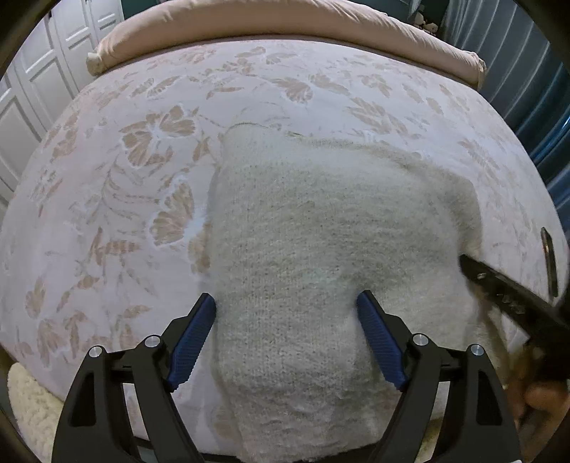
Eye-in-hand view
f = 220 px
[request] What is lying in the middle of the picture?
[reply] It is a folded or bunched-up piece of plain, greyish-beige fabric that looks like clothing.
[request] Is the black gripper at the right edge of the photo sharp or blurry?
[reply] The black gripper at the right edge is blurry.
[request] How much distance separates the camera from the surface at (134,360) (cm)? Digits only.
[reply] 5.5
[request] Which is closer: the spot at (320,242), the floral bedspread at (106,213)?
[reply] spot at (320,242)
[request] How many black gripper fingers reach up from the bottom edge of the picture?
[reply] Two
